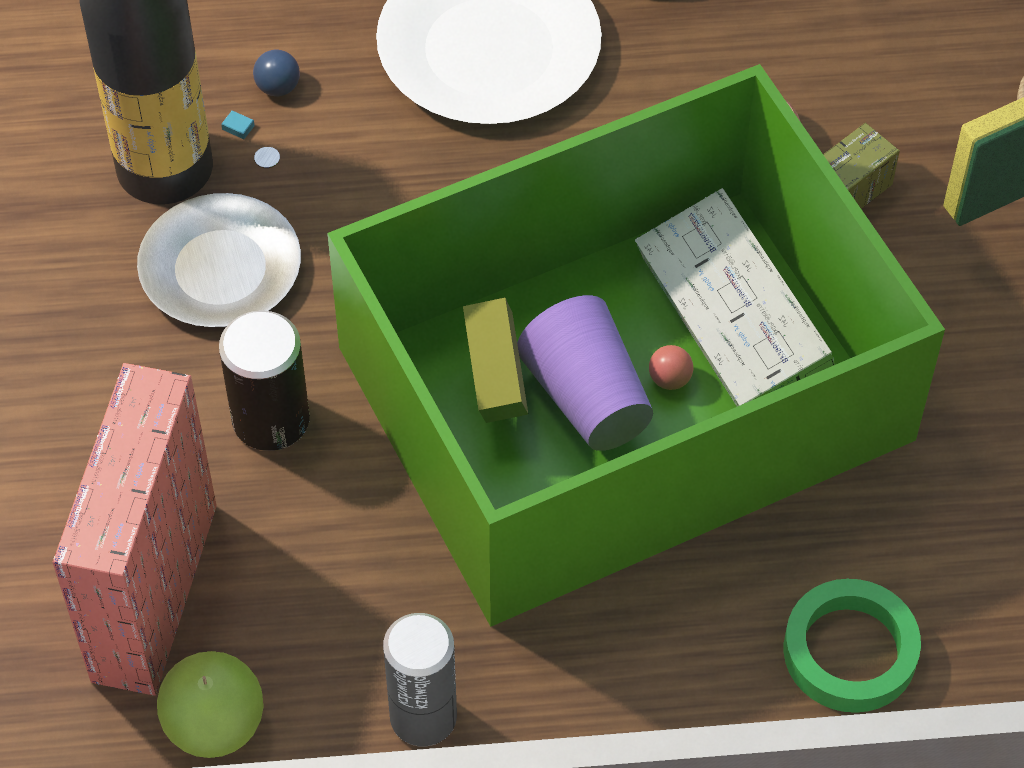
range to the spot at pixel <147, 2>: 207 cm
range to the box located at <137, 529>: 187 cm
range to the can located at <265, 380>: 205 cm
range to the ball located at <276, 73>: 231 cm
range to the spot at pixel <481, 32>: 238 cm
